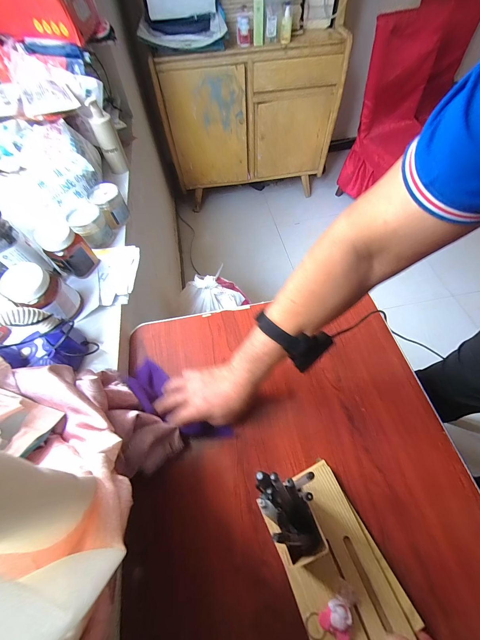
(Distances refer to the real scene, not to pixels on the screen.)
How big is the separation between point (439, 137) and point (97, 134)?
2.888 feet

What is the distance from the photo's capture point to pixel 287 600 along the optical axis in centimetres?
34.0

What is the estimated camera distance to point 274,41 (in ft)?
4.05

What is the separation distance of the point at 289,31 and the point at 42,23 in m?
1.14

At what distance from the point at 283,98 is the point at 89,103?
1.20 meters

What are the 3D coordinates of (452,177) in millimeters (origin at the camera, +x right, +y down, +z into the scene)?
(158, -106, 190)

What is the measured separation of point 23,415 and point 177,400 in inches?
7.77

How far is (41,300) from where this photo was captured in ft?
1.53

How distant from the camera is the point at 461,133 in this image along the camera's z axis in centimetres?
18.1

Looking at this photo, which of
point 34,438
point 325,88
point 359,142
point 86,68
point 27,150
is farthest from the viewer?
point 359,142

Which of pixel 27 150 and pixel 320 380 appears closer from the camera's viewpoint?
pixel 320 380

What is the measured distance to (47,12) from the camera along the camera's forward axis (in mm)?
647

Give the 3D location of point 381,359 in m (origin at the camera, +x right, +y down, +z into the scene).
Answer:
(0.283, 0.079, 0.511)

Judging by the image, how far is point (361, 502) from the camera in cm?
39.0

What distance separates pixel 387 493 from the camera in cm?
39.7

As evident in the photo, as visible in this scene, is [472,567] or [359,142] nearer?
[472,567]

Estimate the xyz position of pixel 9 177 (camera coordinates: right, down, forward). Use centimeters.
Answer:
(-59.0, -36.5, 65.2)

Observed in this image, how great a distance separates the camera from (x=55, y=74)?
0.70 meters

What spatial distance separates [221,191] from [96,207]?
1.36m

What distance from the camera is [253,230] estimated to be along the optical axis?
6.514 feet

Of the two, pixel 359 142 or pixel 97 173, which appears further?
pixel 359 142

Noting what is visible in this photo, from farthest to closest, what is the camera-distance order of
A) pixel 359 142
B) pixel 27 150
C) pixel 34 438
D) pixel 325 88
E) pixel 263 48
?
pixel 359 142 → pixel 325 88 → pixel 263 48 → pixel 27 150 → pixel 34 438

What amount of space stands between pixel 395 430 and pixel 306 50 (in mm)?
1791
